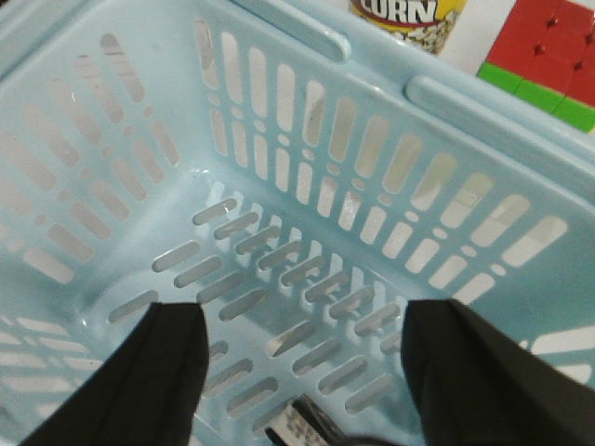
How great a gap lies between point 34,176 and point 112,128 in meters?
0.053

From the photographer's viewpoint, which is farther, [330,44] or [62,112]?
[62,112]

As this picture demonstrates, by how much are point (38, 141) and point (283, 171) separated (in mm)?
155

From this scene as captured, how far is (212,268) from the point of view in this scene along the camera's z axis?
13.90 inches

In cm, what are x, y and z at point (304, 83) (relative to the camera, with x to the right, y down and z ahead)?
(0.5, -6.8, 24.3)

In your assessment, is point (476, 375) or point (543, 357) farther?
point (543, 357)

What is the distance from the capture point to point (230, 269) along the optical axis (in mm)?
353

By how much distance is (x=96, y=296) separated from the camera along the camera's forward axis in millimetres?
339

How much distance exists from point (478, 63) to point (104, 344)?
40.0cm

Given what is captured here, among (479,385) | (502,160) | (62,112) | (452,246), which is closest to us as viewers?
(479,385)

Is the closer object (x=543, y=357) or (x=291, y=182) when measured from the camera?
(x=543, y=357)

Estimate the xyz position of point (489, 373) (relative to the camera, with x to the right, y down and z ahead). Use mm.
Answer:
(35, 29, 84)

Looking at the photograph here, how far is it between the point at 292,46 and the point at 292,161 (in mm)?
97

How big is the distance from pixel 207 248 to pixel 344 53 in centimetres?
19.9

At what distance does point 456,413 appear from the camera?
0.251ft

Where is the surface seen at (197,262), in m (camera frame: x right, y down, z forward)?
(-0.075, 0.039, 0.354)

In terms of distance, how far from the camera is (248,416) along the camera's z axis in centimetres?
31.1

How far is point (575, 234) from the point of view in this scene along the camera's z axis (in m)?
0.210

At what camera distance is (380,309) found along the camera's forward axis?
1.125 ft

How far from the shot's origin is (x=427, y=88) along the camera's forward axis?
0.205 m

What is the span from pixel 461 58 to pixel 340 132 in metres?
0.243

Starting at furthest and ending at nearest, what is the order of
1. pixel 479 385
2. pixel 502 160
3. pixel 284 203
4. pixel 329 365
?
pixel 284 203 → pixel 329 365 → pixel 502 160 → pixel 479 385

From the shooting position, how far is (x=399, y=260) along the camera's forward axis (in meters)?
0.330
